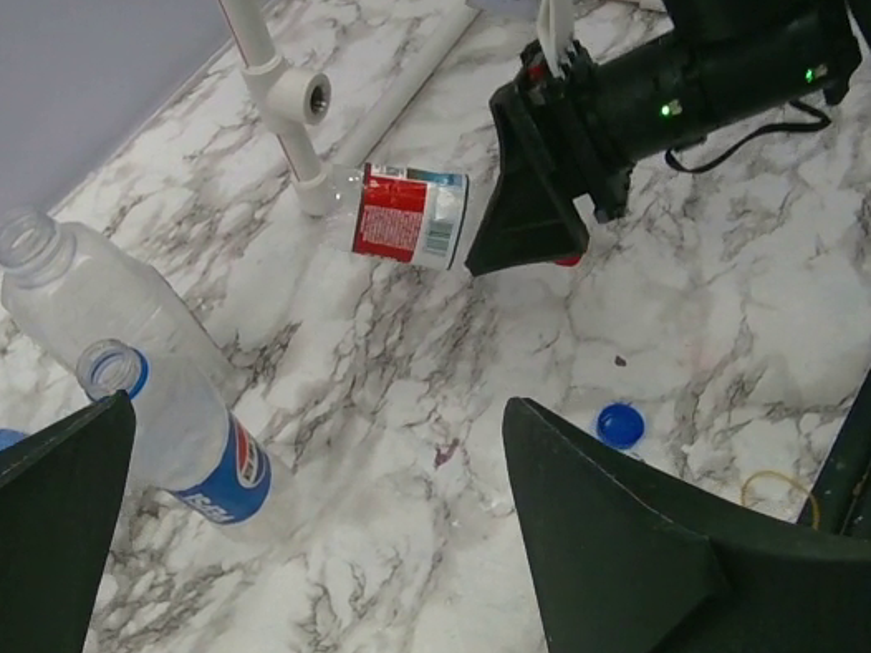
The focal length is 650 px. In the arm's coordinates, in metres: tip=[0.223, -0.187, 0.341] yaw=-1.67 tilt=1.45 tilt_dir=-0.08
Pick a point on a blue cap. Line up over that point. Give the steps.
Blue cap: at (618, 426)
Where the gripper would land: (441, 629)
Gap right in the picture ≈ 0.134 m
Gap up in the picture ≈ 0.123 m
Picture right, in the arm's axes = (cos(yaw), sin(yaw)) = (cos(-1.67), sin(-1.67)) = (-0.099, -0.995)
Picture up, in the arm's axes = (-sin(yaw), cos(yaw)) = (0.995, -0.099)
Move = gap right × picture right + gap up × picture up = 0.134 × (-0.099, -0.995) + 0.123 × (0.995, -0.099) = (0.109, -0.146) m
Goal = tip + move = (0.223, -0.187) + (0.109, -0.146) = (0.332, -0.333) m
Length of the move = √(0.109² + (-0.146)²) = 0.182 m
Lined up to begin with (within 0.02 m)? 0.182 ≥ 0.02, so no
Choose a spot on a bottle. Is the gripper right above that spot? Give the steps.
Bottle: at (73, 290)
Where the gripper would land: (441, 629)
Gap right in the picture ≈ -0.183 m
Gap up in the picture ≈ 0.160 m
Picture right, in the arm's axes = (cos(yaw), sin(yaw)) = (cos(-1.67), sin(-1.67)) = (-0.099, -0.995)
Picture up, in the arm's axes = (-sin(yaw), cos(yaw)) = (0.995, -0.099)
Move = gap right × picture right + gap up × picture up = -0.183 × (-0.099, -0.995) + 0.160 × (0.995, -0.099) = (0.177, 0.166) m
Goal = tip + move = (0.223, -0.187) + (0.177, 0.166) = (0.400, -0.021) m
Length of the move = √(0.177² + 0.166²) = 0.243 m
Lined up (within 0.02 m)? 0.243 ≥ 0.02, so no
